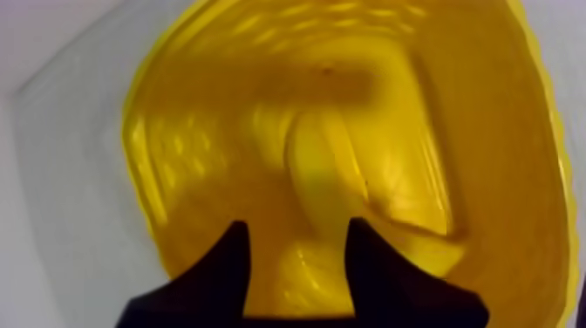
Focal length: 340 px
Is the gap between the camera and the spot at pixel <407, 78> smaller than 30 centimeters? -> yes
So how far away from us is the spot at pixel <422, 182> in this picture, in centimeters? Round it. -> 21 centimeters
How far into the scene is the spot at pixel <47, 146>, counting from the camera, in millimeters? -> 306 millimeters
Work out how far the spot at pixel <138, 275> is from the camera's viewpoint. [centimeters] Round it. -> 29 centimeters
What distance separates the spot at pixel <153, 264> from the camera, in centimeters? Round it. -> 28 centimeters
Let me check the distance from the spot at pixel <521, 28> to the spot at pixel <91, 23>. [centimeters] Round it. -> 38 centimeters
